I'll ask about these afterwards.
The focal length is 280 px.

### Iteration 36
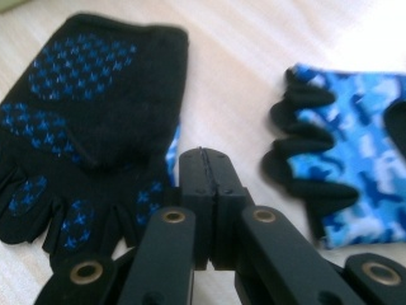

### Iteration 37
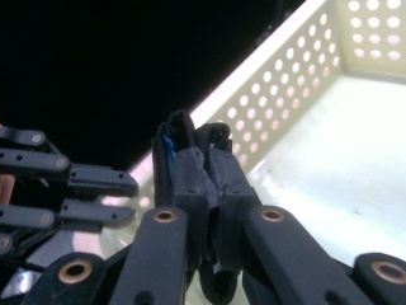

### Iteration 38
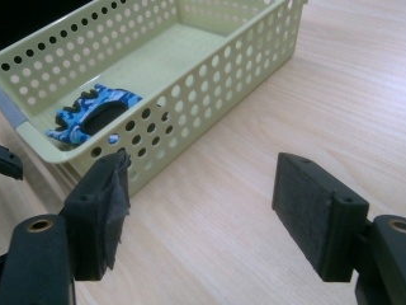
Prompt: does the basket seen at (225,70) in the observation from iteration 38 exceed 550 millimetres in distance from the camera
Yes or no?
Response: No.

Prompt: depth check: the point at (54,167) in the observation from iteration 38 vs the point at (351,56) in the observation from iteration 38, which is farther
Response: The point at (351,56) in the observation from iteration 38.

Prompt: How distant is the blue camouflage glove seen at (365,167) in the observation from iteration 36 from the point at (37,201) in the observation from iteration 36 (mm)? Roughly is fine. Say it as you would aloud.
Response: One hundred thirty-eight millimetres.

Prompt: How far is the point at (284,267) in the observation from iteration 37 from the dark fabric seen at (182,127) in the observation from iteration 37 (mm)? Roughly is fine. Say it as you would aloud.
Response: Seventy millimetres.

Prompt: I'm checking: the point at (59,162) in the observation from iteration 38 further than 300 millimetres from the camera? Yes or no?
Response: No.

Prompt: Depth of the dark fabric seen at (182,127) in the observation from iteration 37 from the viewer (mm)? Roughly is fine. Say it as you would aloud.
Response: One hundred twelve millimetres.

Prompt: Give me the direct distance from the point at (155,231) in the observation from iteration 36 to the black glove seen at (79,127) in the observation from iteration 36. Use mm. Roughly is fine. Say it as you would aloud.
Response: Seventy-six millimetres.

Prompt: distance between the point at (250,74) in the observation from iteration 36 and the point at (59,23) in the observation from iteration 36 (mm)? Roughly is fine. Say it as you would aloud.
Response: One hundred seventeen millimetres.

